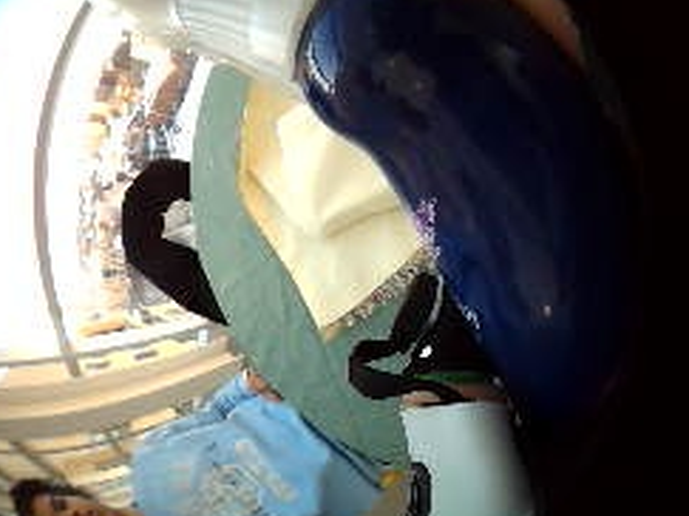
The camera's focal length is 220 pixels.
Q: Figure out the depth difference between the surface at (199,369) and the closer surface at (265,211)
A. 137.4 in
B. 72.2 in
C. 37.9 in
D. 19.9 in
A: C.
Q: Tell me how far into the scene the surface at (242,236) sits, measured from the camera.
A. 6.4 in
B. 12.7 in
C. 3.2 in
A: B.
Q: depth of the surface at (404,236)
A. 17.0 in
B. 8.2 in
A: B.
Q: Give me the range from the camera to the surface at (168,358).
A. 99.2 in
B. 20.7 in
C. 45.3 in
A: C.
